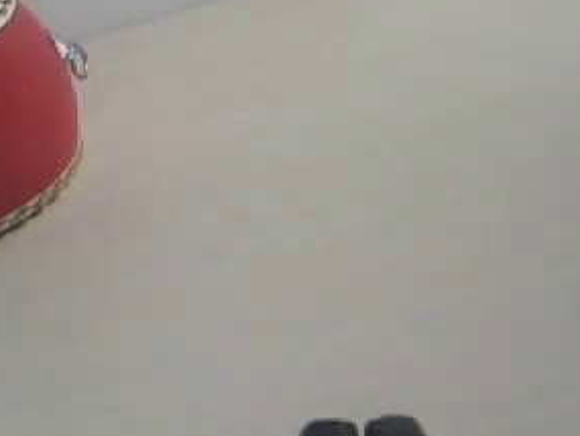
Q1. How far is the spot at pixel (277, 157) from me, looking through this camera, in mm? Reply in plain English.
A1. Roughly 497 mm from the viewpoint.

Q2. From this vantage point, how far off is the spot at pixel (513, 45), in mm? Reply in plain English.
A2. I'd estimate 520 mm.

Q3. Is the spot at pixel (428, 288) further back in the scene than the spot at pixel (125, 145)? (yes/no)
A3. no

Q4. Which is at less depth: the spot at pixel (200, 318) or the spot at pixel (448, 96)? Reply in plain English.
A4. Pretty sure it's the spot at pixel (200, 318).

Q5. The spot at pixel (188, 166): more than 1000 mm from the lens or not? (yes/no)
A5. no

Q6. Find the real distance, not the image one, between the spot at pixel (188, 166) and the spot at pixel (200, 318). (Unit: mm) Reply in plain English.
A6. Best guess: 122 mm.

